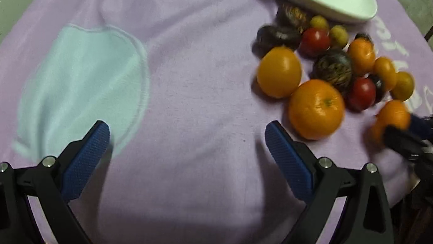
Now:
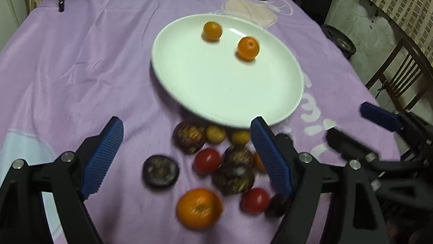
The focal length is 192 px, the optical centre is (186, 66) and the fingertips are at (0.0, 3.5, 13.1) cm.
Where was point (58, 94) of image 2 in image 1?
out of view
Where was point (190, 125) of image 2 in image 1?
[293, 7]
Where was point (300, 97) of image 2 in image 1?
[375, 10]
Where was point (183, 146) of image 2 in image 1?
[291, 25]
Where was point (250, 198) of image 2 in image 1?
[354, 88]
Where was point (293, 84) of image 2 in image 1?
[366, 0]
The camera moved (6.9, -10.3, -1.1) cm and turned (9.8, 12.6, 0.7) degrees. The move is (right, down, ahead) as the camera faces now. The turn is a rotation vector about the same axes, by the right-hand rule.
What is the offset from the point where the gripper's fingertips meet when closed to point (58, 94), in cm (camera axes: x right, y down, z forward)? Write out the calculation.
Same point in image 1: out of view, so can't triangulate
Estimated depth ≈ 24.1 cm
Right of the camera ≈ -19.3 cm
Down from the camera ≈ 4.1 cm
Offset = (right, down, depth) − fingertips = (-19.3, 4.1, 24.1) − (0.0, 3.5, 13.1) = (-19.3, 0.6, 11.0) cm
Between the fingers? no
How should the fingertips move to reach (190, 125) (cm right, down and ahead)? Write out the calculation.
Same point in image 1: (293, 7)
Lens distortion: too large to triangulate
Estimated depth ≈ 22.0 cm
Right of the camera ≈ 0.5 cm
Down from the camera ≈ 7.0 cm
Offset = (right, down, depth) − fingertips = (0.5, 7.0, 22.0) − (0.0, 3.5, 13.1) = (0.5, 3.5, 8.9) cm
Between the fingers? no
